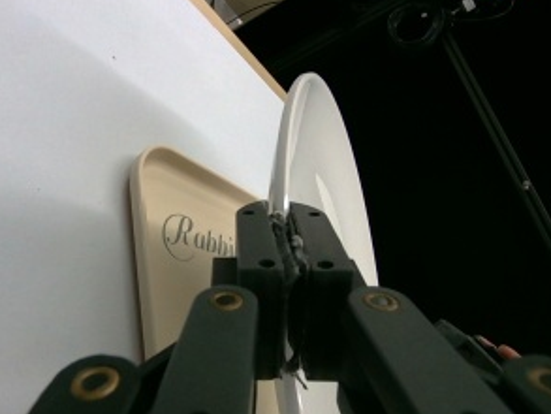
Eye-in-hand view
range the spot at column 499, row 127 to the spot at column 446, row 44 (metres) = 0.3
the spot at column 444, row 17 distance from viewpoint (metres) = 1.4
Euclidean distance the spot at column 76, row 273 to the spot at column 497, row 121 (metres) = 1.4
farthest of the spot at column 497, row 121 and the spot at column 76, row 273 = spot at column 497, row 121
